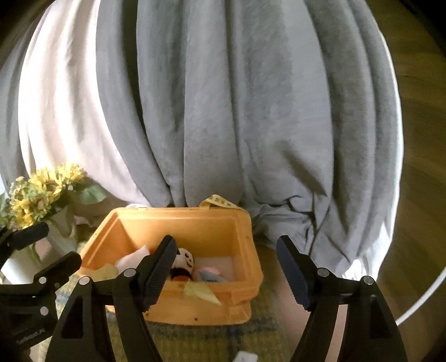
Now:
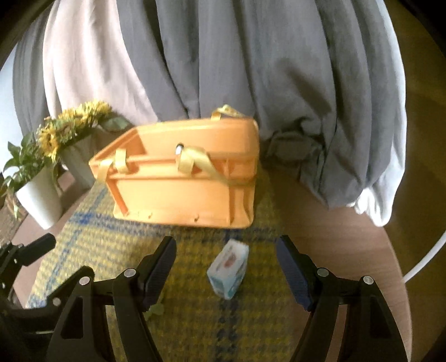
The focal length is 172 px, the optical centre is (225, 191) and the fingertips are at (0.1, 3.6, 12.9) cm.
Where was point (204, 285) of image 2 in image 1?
out of view
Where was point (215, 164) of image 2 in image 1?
[219, 296]
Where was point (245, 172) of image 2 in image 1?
[249, 296]
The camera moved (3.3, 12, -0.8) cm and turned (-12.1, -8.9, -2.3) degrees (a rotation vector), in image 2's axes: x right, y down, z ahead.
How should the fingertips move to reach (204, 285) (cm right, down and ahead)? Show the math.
Match in image 1: out of view, so can't triangulate
Depth by eye ~ 21.5 cm
Right of the camera ~ -3.0 cm
Down from the camera ~ 13.1 cm
Offset = (right, down, depth) - fingertips = (-3.0, 13.1, 21.5) - (0.1, 3.6, 12.9) = (-3.1, 9.5, 8.6) cm
Between the fingers? no
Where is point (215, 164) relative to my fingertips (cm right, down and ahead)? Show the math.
Match in image 1: (219, 296)
Lens distortion: too large to triangulate
Depth by eye ~ 20.9 cm
Right of the camera = (x - centre x) * depth / focal length = (215 - 225) * 20.9 / 172 = -1.2 cm
Down from the camera = (y - centre y) * depth / focal length = (164 - 191) * 20.9 / 172 = -3.3 cm
Offset = (right, down, depth) - fingertips = (-1.2, -3.3, 20.9) - (0.1, 3.6, 12.9) = (-1.3, -6.9, 8.0) cm
Between the fingers? no
